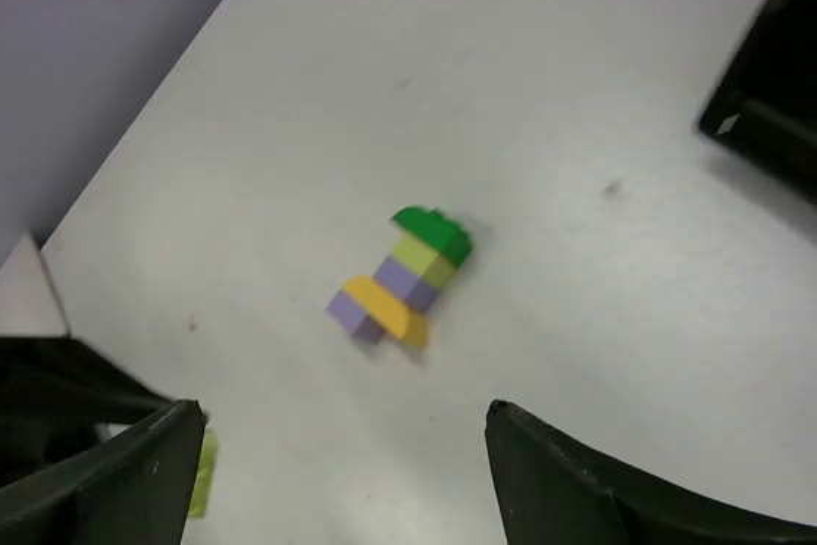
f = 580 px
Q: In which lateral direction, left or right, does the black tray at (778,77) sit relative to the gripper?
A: right
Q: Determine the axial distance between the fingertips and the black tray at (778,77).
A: 20.1 cm
